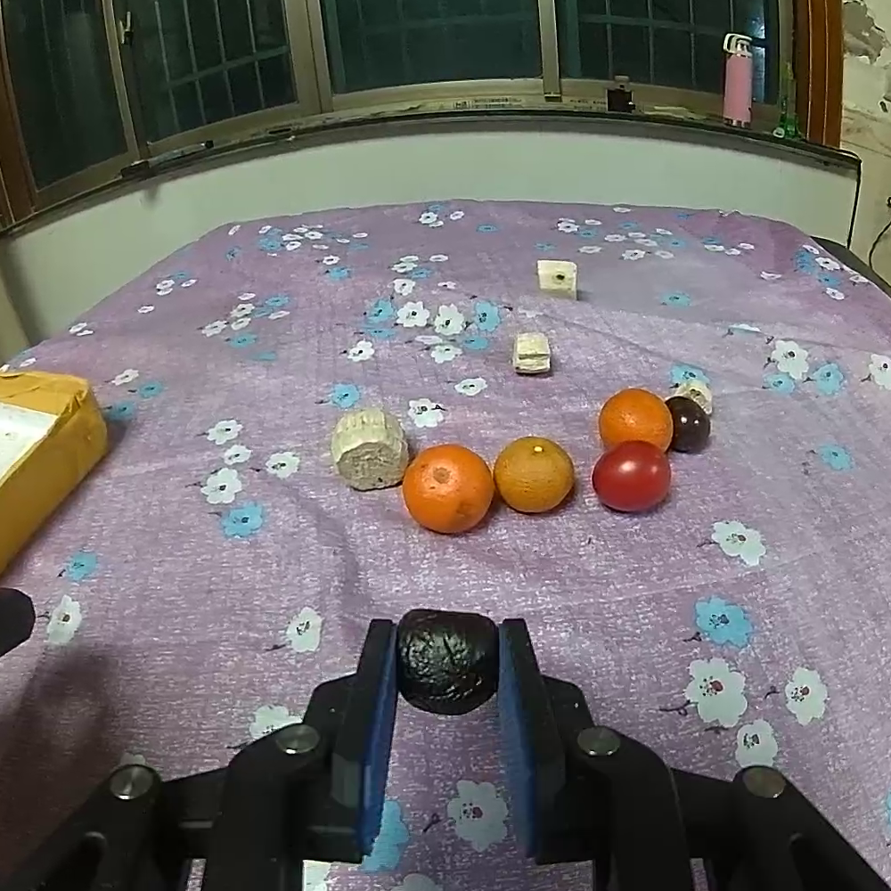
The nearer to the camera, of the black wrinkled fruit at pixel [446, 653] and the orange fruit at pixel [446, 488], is the black wrinkled fruit.
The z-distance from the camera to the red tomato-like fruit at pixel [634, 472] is 19.9 centimeters.
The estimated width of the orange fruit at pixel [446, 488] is 3.4 centimeters.
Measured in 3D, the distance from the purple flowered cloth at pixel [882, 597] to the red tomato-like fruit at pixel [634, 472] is 11.6 centimeters.
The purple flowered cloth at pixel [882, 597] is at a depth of 16.0 centimeters.
